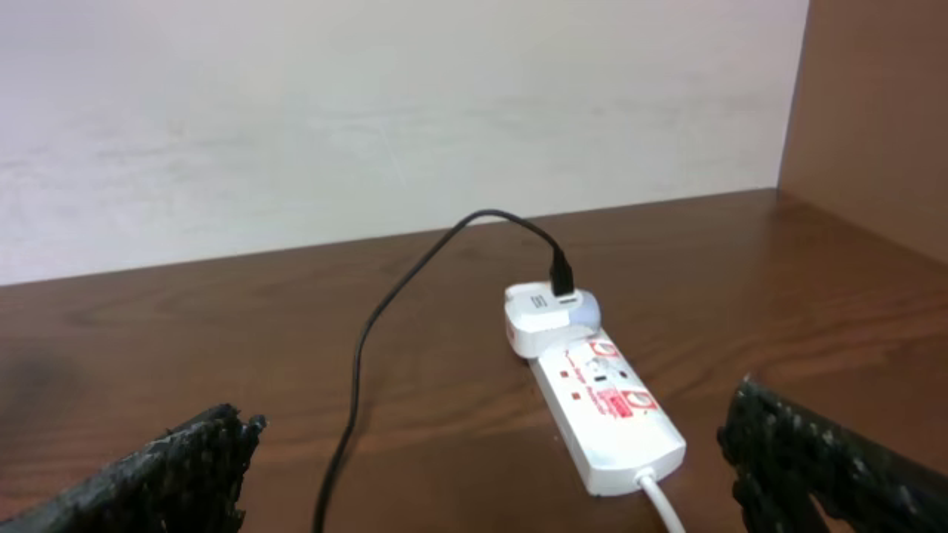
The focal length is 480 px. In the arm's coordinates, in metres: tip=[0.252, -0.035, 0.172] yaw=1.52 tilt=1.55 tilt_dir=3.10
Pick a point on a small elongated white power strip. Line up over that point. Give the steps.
Small elongated white power strip: pixel (624, 438)
Spot straight below the gripper: below the picture
Offset right in the picture: about 0.081 m
Offset up in the picture: about 0.141 m
Picture right, in the arm's axes = (cos(yaw), sin(yaw)) = (cos(1.52), sin(1.52)) = (0.051, 0.999)
Picture up, in the arm's axes = (-sin(yaw), cos(yaw)) = (-0.999, 0.051)
Move = offset right * picture right + offset up * picture up = 0.081 * (0.051, 0.999) + 0.141 * (-0.999, 0.051) = (-0.137, 0.088) m
Goal = tip + move = (0.252, -0.035) + (-0.137, 0.088) = (0.115, 0.053) m
Length of the move = sqrt((-0.137)^2 + 0.088^2) = 0.163 m
Already lined up (within 0.02 m)? 0.163 >= 0.02, so no
